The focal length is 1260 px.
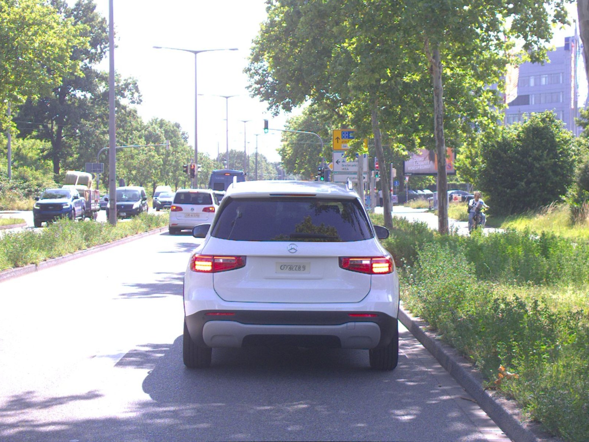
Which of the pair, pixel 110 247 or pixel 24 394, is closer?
pixel 24 394

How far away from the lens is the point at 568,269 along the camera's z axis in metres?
19.4

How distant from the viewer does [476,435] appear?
808cm

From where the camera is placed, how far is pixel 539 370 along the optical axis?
911cm

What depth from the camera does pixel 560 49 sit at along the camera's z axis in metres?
30.4

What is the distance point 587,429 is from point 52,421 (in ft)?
11.6

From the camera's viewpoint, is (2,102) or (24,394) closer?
(24,394)

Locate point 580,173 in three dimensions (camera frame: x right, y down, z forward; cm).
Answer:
(1323, -219, 5825)

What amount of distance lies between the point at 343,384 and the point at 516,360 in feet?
4.58

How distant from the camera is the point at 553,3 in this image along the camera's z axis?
26.2m

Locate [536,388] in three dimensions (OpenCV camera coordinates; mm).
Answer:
(1641, 1127, 8551)

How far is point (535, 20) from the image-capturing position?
2837 cm

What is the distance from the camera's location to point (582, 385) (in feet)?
28.1

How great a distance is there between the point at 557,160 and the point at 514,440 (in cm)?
5112

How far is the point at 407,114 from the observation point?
4103 centimetres

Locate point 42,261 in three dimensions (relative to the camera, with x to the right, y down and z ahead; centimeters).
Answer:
(-470, 75, 2356)

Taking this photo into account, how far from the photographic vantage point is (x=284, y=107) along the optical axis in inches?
2828

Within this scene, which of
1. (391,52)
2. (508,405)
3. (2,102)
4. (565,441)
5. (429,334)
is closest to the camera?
(565,441)

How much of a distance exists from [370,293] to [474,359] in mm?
1268

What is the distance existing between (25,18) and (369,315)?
49.6 m

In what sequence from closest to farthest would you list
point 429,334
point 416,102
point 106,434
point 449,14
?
point 106,434, point 429,334, point 449,14, point 416,102

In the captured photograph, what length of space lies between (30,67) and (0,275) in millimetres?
42670

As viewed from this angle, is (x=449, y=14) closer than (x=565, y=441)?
No
